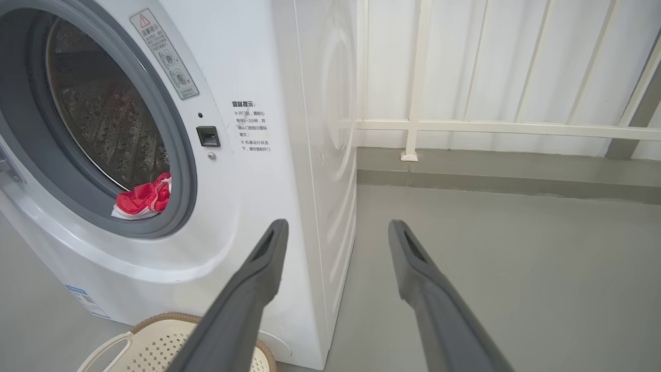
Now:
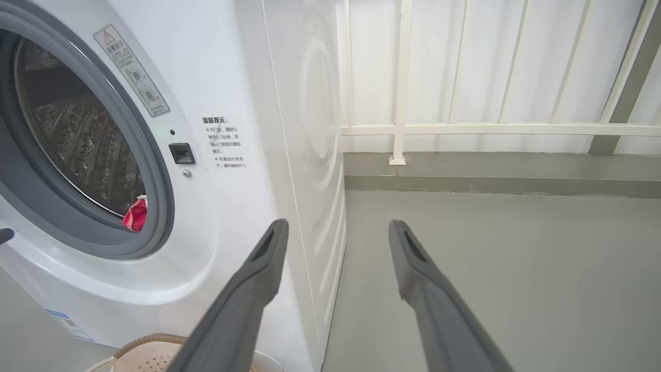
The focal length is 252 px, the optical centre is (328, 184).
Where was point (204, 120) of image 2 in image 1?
[234, 103]
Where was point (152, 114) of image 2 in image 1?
[181, 97]
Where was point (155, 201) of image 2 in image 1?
[179, 181]
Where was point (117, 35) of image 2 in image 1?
[153, 19]
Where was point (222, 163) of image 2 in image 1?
[248, 146]
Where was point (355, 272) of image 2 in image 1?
[363, 264]
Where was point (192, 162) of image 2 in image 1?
[217, 145]
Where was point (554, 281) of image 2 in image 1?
[564, 283]
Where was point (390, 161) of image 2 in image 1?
[402, 157]
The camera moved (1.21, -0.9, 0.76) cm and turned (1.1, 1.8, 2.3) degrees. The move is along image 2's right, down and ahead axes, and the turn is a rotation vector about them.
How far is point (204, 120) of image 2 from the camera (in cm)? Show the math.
In image 1: (234, 103)
Lens distortion: small
Without the rotation = (234, 103) rotated by (-1.1, -1.8, -2.3) degrees = (222, 111)
Shift in x = 222 - 204 = 18 px
Pixels from centre = 222 - 328 = -106 px
Depth = (focal length × move right - pixels from centre × move ahead) / shift = (252 × 1.21 - (-106) × 0.76) / 18 = (304.92 - (-80.56)) / 18 = 385.48 / 18 = 21.4 cm
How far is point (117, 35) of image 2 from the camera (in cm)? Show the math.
In image 1: (153, 19)
Lens distortion: too large to triangulate
Depth by eye ≈ 20.8 cm
